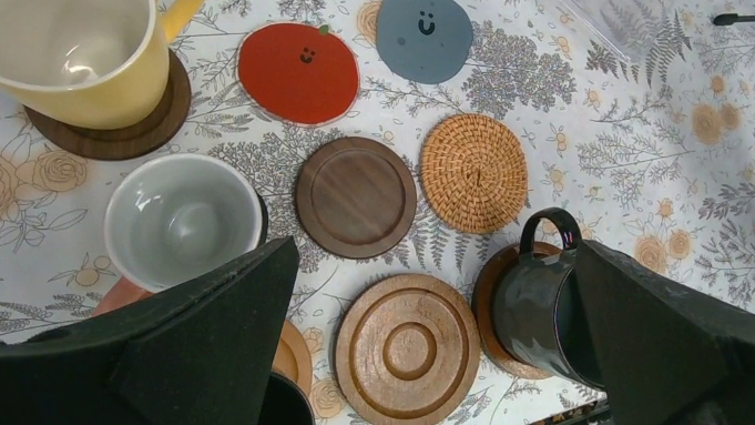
Prompt: Does the yellow cup appear on the left or right relative to the tool tip?
Response: Left

Prompt: Does the tan woven coaster at (472, 168) appear on the left or right relative to the tool tip?
Response: Right

Prompt: Does the ringed orange wood coaster at (408, 343) appear on the left or right relative to the tool tip?
Response: Left

Prompt: Does the dark brown coaster at (123, 143) appear on the left or right relative to the tool tip?
Response: Left

Prompt: how far till the fingertips are even with the yellow cup
Response: 17.3 centimeters

